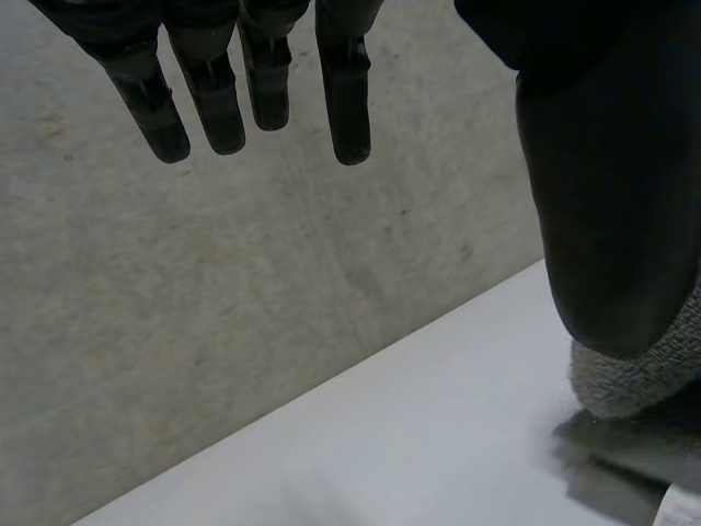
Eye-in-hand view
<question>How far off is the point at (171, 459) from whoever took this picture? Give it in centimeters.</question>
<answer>50.4 cm.</answer>
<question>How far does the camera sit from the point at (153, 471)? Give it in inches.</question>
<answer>19.5 in.</answer>
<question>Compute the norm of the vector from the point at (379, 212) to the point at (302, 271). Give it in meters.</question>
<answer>0.145 m.</answer>
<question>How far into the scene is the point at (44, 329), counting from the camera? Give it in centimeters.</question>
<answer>46.3 cm.</answer>
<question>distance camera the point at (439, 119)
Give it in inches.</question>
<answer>26.6 in.</answer>
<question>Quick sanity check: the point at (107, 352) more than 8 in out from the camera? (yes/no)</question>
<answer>Yes.</answer>
